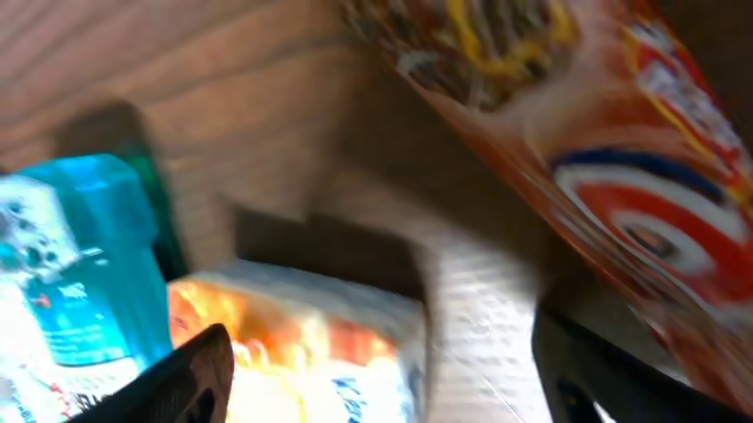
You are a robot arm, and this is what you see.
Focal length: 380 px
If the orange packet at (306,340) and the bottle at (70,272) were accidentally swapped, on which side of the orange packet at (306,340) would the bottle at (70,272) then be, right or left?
right

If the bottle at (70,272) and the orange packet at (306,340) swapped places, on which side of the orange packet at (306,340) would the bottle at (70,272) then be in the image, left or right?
right

